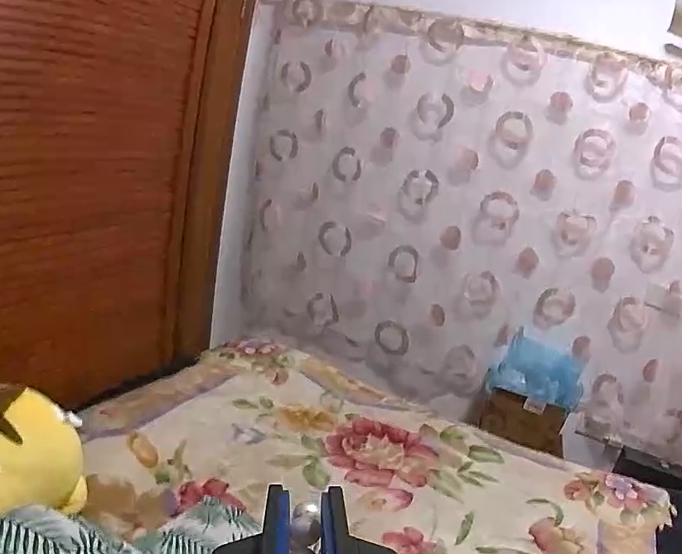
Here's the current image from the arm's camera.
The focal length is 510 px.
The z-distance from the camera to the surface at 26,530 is 38.1 centimeters.
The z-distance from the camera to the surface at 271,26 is 216.6 centimeters.
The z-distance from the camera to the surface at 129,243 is 116.5 centimeters.
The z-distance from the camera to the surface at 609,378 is 179.4 centimeters.
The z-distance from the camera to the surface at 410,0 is 192.8 centimeters.
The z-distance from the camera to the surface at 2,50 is 70.9 centimeters.
